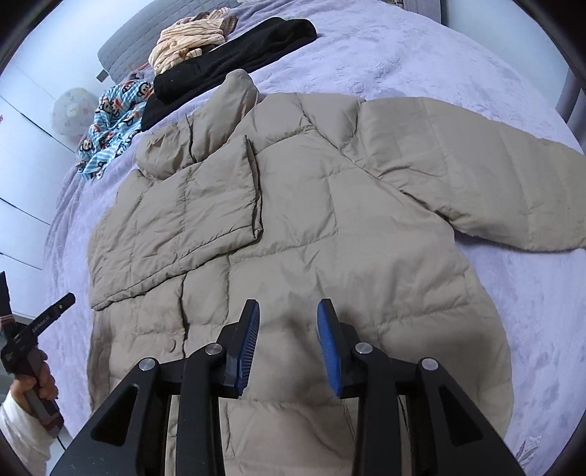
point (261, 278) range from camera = 17.1 cm
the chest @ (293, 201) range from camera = 18.6 cm
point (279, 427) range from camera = 11.8 cm
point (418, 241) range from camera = 13.0 cm
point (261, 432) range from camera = 11.9 cm
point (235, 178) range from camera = 21.9 cm
